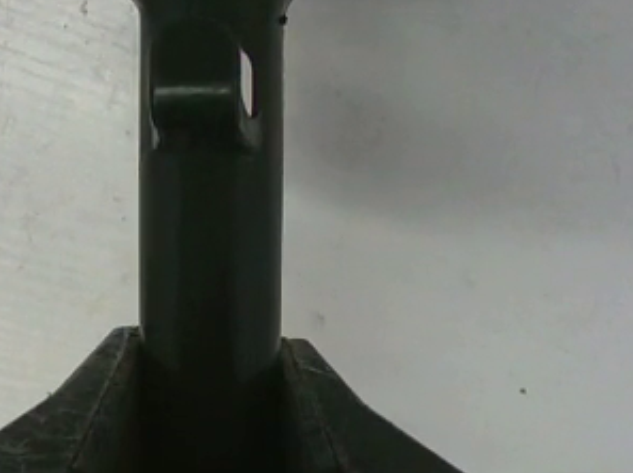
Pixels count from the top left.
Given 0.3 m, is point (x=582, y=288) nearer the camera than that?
Yes
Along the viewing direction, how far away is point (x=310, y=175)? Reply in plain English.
The distance from the camera to point (x=310, y=175) is 0.216 m.
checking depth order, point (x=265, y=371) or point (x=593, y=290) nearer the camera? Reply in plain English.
Between point (x=265, y=371) and point (x=593, y=290), the one that comes first in depth is point (x=265, y=371).
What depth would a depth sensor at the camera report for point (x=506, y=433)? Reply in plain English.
Measured from the camera, point (x=506, y=433) is 0.262 m away.
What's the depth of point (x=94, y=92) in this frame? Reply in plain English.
The z-distance from the camera to point (x=94, y=92) is 0.201 m.
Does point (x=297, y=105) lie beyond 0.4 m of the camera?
No
